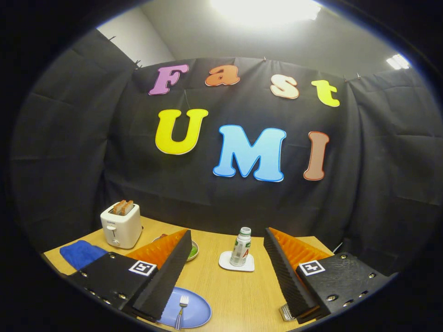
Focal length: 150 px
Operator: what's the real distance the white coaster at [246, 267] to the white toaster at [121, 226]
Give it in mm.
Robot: 508 millimeters.
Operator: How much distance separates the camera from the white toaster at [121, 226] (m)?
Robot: 0.43 meters.
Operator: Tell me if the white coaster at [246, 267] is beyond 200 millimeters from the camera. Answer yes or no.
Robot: Yes.
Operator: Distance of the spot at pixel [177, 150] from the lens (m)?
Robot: 0.79 meters.
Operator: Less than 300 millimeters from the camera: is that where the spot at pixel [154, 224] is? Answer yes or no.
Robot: No.
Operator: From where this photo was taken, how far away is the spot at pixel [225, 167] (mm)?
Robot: 753 millimeters.
